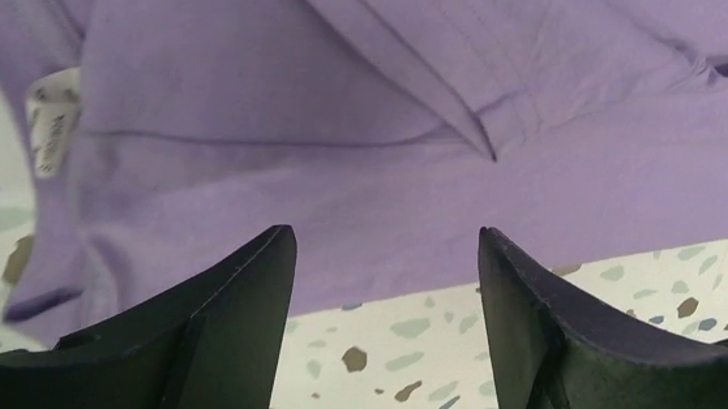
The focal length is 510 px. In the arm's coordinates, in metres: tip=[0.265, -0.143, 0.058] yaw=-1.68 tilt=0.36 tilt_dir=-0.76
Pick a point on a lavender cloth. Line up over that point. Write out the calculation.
Lavender cloth: at (388, 46)
Going straight down, the gripper lands at: (360, 149)
Gap right in the image ≈ 0.011 m
Gap up in the image ≈ 0.039 m
Image right, in the arm's axes = (cos(yaw), sin(yaw)) = (cos(-1.68), sin(-1.68)) = (-0.109, -0.994)
Image up, in the arm's axes = (-sin(yaw), cos(yaw)) = (0.994, -0.109)
Move = gap right * image right + gap up * image up = 0.011 * (-0.109, -0.994) + 0.039 * (0.994, -0.109) = (0.038, -0.015) m
New position = tip + move = (0.265, -0.143) + (0.038, -0.015) = (0.303, -0.158) m
Distance to move = sqrt(0.038^2 + (-0.015)^2) = 0.041 m
Lined up before moving (within 0.02 m)? 0.041 >= 0.02, so no
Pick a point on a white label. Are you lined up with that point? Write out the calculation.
White label: at (52, 104)
Going straight down, the gripper lands at: (360, 149)
Gap right in the image ≈ -0.093 m
Gap up in the image ≈ 0.029 m
Image right, in the arm's axes = (cos(yaw), sin(yaw)) = (cos(-1.68), sin(-1.68)) = (-0.109, -0.994)
Image up, in the arm's axes = (-sin(yaw), cos(yaw)) = (0.994, -0.109)
Move = gap right * image right + gap up * image up = -0.093 * (-0.109, -0.994) + 0.029 * (0.994, -0.109) = (0.039, 0.089) m
New position = tip + move = (0.265, -0.143) + (0.039, 0.089) = (0.304, -0.054) m
Distance to move = sqrt(0.039^2 + 0.089^2) = 0.097 m
Lined up (within 0.02 m)? 0.097 >= 0.02, so no
